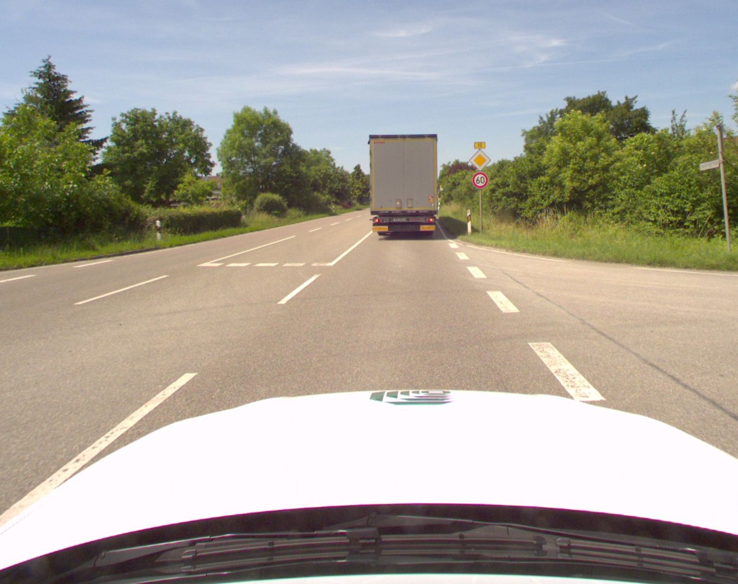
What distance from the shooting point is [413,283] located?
921 cm

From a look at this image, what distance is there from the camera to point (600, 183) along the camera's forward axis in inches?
804

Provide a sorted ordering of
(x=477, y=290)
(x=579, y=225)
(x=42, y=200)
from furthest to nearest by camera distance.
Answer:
(x=579, y=225) → (x=42, y=200) → (x=477, y=290)

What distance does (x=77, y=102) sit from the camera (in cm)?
4355

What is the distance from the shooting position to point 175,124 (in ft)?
228

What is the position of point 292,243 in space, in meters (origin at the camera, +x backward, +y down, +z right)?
(-18.35, -1.81, -2.75)

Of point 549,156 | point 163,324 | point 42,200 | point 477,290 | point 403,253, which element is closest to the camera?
point 163,324

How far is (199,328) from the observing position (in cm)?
646

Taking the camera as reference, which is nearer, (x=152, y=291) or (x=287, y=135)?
(x=152, y=291)

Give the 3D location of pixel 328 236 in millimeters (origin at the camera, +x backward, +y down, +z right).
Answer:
(-21236, -2382, -1675)

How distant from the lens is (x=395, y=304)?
744 cm

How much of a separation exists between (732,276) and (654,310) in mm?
3489

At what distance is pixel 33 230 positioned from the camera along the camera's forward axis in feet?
57.9

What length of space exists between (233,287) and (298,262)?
11.9 ft

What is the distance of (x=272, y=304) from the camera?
764 centimetres

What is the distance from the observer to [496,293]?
8.04 m

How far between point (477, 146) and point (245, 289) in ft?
38.3

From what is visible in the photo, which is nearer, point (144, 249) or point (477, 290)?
point (477, 290)

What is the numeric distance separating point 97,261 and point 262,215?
22532 millimetres

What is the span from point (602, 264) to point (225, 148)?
4341 cm

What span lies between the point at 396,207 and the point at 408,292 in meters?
10.1

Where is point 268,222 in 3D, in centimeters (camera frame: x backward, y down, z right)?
(-3723, -521, -740)
